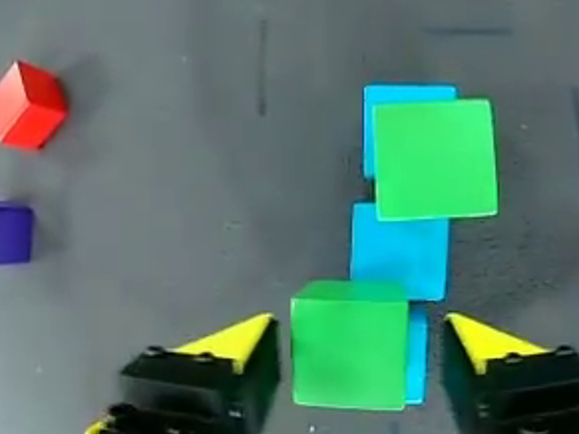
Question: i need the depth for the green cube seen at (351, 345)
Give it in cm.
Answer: I'd say 9.3 centimeters.

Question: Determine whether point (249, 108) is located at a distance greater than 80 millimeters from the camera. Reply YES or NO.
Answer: YES

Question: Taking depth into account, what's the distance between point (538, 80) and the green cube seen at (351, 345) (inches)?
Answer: Around 5.0 inches, point to point.

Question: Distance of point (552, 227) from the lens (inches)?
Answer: The depth is 5.5 inches.

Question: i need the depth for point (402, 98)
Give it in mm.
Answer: 124 millimeters or so.

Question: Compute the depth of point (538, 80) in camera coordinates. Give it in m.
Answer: Its depth is about 0.139 meters.

